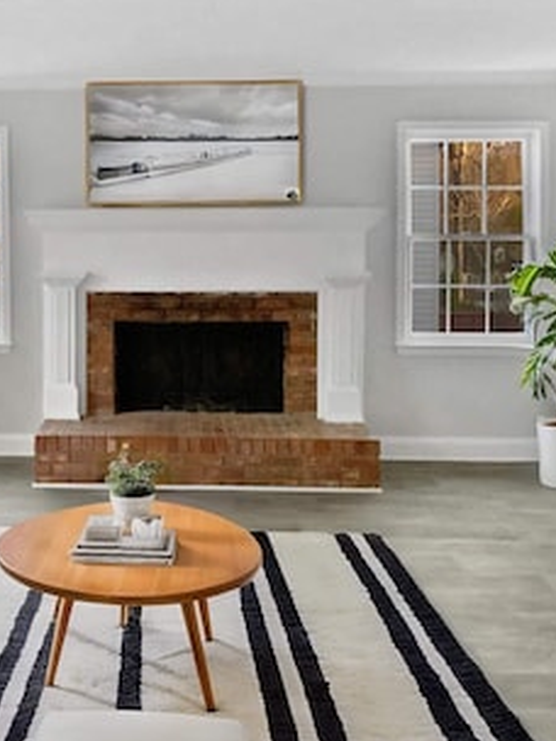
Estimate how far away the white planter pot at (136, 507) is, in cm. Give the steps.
Edges: (109, 500), (156, 500)
True span ~ 17.5 cm
Span in pixels = 156 - 109 = 47 px
Focal length ~ 1250 px
Distance = focal length * true span / span in pixels = 1250 * 17.5 / 47 = 465.4 cm
